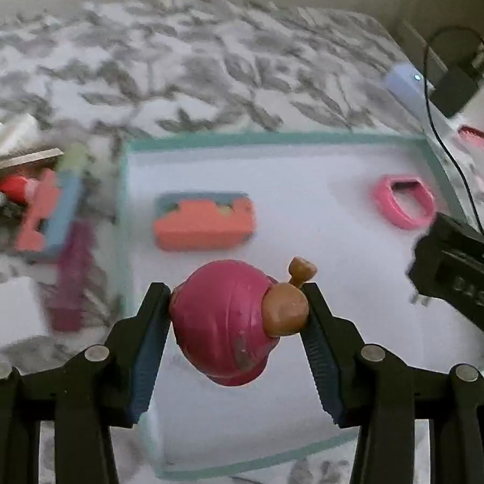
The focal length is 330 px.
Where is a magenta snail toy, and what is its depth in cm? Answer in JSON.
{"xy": [230, 313], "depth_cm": 9.4}
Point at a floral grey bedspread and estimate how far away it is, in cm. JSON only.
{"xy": [99, 66], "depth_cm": 30.5}
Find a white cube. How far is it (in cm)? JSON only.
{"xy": [15, 316], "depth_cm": 16.8}
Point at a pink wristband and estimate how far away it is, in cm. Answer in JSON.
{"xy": [382, 195], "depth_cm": 27.0}
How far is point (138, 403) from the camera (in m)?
0.07
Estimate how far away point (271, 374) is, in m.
0.20
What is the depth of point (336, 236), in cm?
25.8
